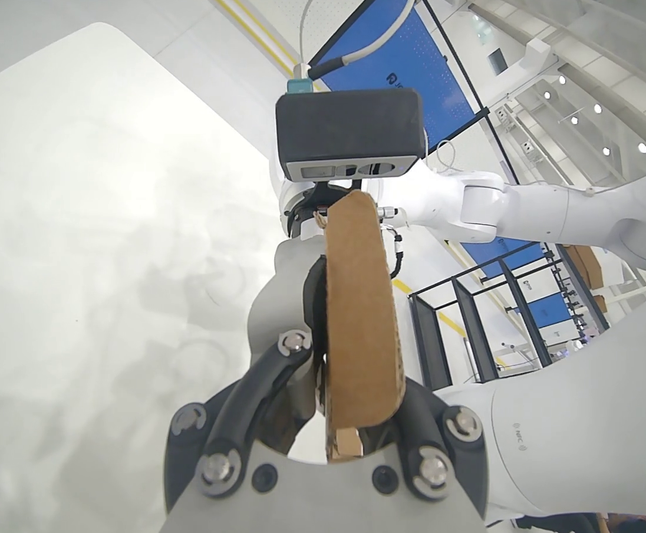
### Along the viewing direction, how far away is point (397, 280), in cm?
224.9

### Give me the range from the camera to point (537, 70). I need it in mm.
4146

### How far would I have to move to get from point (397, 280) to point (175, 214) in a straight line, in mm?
2054

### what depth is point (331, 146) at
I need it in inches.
4.9

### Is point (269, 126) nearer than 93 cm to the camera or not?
No.

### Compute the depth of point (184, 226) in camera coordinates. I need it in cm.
35.9

